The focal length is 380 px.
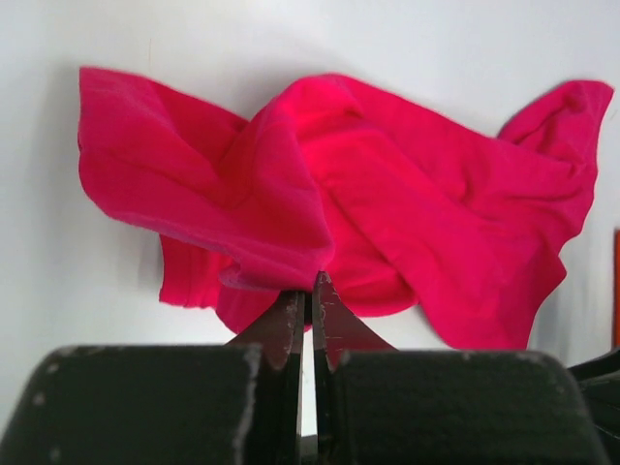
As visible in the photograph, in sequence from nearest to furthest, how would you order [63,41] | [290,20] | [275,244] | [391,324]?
[275,244]
[63,41]
[290,20]
[391,324]

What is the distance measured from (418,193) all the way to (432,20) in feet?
0.63

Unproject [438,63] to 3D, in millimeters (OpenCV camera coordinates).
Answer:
(134, -184, 402)

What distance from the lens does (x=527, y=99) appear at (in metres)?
0.46

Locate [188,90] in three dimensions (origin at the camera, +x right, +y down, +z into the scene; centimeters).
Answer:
(-9.9, -11.5, 29.8)

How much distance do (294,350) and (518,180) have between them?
0.42m

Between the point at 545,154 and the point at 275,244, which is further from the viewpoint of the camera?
the point at 545,154

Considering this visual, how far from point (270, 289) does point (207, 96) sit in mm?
226

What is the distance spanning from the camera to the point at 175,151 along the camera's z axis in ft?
0.81

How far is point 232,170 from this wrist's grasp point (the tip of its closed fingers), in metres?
0.13

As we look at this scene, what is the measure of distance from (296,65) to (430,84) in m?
0.15

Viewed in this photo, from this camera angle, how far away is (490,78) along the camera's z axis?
17.09 inches

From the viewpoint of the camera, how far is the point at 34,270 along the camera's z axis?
0.852 feet

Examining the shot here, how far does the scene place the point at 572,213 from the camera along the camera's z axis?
0.48m

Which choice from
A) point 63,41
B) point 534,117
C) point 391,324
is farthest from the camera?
point 534,117

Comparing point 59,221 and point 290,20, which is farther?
point 290,20

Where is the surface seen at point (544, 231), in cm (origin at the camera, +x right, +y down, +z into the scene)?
(28.8, -0.6, 46.6)

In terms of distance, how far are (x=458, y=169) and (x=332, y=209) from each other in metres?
0.15

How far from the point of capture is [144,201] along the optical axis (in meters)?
0.21

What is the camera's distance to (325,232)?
163 millimetres

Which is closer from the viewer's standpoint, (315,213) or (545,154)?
(315,213)

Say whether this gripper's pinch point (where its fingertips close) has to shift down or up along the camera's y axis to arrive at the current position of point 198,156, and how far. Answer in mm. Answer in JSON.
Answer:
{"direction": "up", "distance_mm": 71}

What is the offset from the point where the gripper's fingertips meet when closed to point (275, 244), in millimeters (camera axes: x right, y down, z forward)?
(-14, -14, 10)

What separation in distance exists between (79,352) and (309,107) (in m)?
0.30

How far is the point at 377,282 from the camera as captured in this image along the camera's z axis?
360 mm

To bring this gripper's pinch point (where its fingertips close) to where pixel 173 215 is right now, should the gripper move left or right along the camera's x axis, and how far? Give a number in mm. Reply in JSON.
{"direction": "left", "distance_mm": 72}

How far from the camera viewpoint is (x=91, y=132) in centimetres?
22.9
